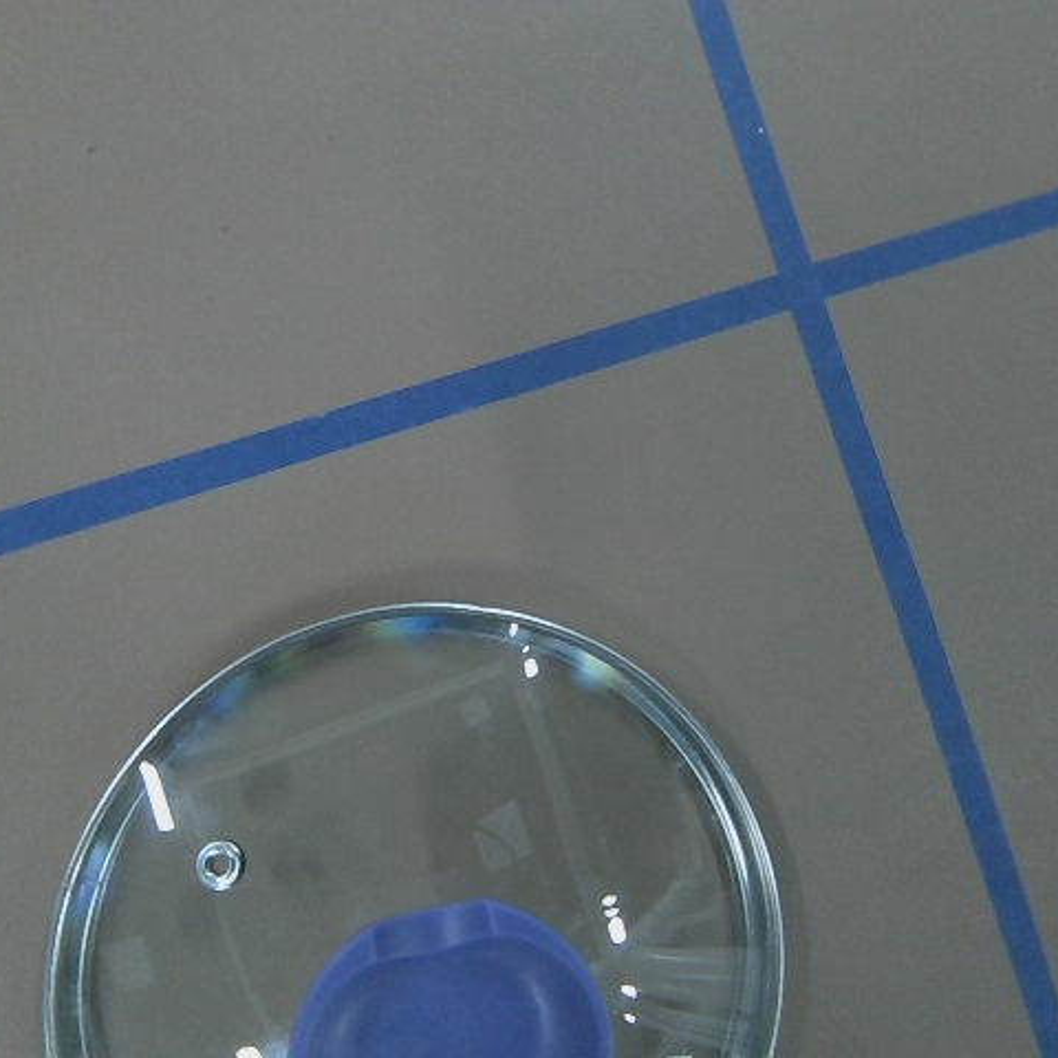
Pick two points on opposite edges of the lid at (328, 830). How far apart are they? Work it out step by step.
True size ~ 16.3 cm
Edges: (87, 830), (757, 830)
Apparent size = 757 - 87 = 670 px
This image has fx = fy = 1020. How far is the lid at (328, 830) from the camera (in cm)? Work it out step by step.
Depth = focal length * true size / apparent size = 1020 * 16.3 / 670 = 24.8 cm
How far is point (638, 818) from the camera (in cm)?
26.0
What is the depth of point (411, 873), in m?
0.25
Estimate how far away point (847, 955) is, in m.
0.27
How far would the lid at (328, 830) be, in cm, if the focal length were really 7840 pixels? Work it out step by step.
Depth = focal length * true size / apparent size = 7840 * 16.3 / 670 = 190.7 cm
